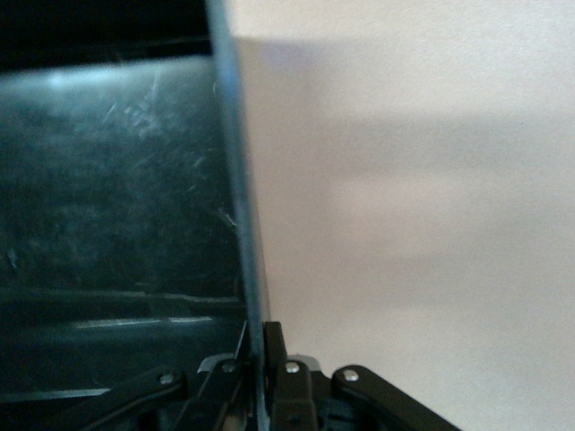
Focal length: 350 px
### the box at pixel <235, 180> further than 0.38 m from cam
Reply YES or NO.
NO

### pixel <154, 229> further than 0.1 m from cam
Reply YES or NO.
YES

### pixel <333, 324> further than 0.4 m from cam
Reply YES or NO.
NO

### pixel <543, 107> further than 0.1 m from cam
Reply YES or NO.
YES

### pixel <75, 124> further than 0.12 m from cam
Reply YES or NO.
YES

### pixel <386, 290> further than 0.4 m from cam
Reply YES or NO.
NO

